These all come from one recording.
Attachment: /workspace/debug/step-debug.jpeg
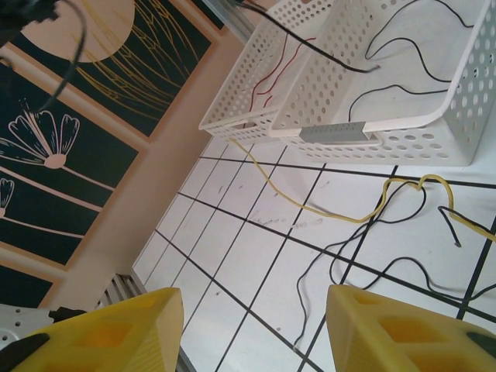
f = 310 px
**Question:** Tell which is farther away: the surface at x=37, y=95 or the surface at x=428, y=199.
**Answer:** My answer is the surface at x=37, y=95.

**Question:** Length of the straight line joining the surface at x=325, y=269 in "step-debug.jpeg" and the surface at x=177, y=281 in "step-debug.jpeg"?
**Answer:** Straight line: 29.5 centimetres.

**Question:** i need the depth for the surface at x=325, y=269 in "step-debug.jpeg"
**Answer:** It's roughly 31.9 centimetres from the lens.

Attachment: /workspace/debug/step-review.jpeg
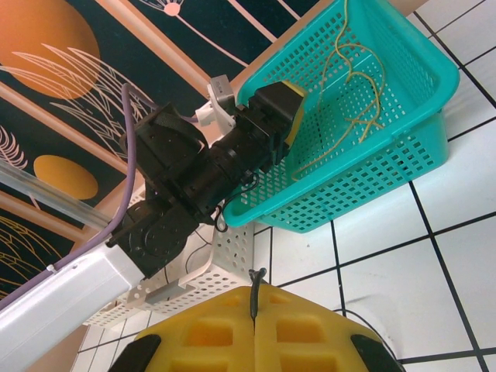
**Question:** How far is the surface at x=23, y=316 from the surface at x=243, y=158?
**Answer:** Estimated: 24.7 centimetres.

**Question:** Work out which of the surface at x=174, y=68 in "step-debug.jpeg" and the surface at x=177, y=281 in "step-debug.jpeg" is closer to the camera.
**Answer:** Pretty sure it's the surface at x=177, y=281 in "step-debug.jpeg".

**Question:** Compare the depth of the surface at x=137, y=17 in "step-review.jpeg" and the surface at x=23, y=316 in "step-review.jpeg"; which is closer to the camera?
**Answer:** The surface at x=23, y=316 in "step-review.jpeg".

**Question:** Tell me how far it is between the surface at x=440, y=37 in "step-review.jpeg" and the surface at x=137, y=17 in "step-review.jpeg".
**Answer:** Approximately 49.5 centimetres.

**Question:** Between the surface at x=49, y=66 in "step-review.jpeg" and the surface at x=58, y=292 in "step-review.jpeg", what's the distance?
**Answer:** Just about 55.8 centimetres.

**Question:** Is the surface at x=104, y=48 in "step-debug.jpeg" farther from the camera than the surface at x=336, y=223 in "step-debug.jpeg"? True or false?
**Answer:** True

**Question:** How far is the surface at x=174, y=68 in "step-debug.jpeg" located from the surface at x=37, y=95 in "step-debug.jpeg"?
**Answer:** About 31.0 centimetres.

